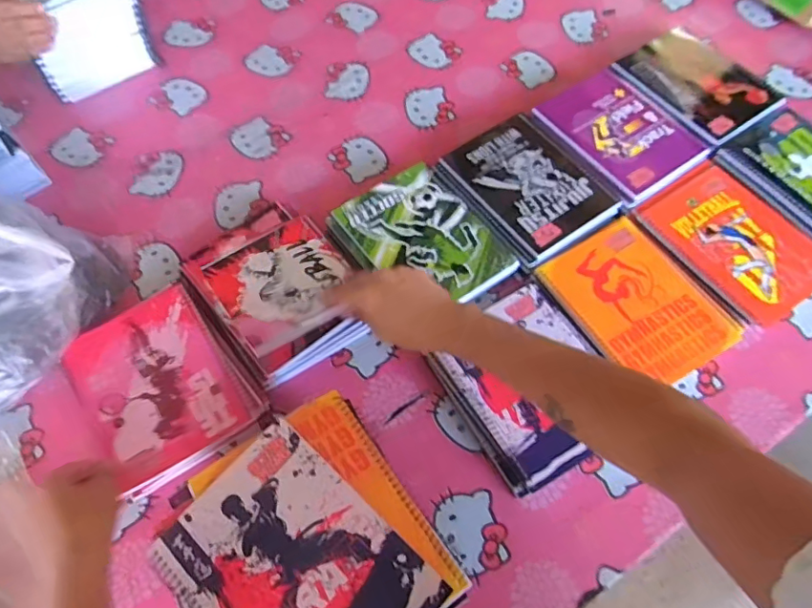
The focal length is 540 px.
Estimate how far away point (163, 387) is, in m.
0.587
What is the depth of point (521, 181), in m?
0.691
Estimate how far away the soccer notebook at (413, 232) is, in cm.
66.3
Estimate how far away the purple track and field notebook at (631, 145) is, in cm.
73.4
